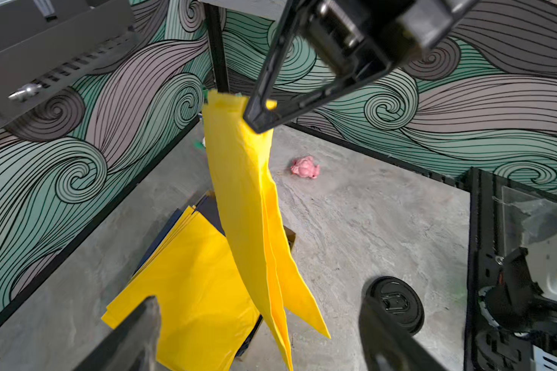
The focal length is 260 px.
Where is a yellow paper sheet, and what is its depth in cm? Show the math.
Pixel: (191, 276)
Endpoints: (147, 263), (243, 341)
Size in pixels = sqrt((243 - 147)^2 + (341 - 263)^2) = 124 px
Actual size ≈ 19.4 cm
Depth = focal length * actual size / size in pixels = 260 * 19.4 / 124 = 40.7 cm
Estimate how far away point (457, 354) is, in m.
0.407
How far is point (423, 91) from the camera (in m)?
0.581
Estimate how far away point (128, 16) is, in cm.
35.9
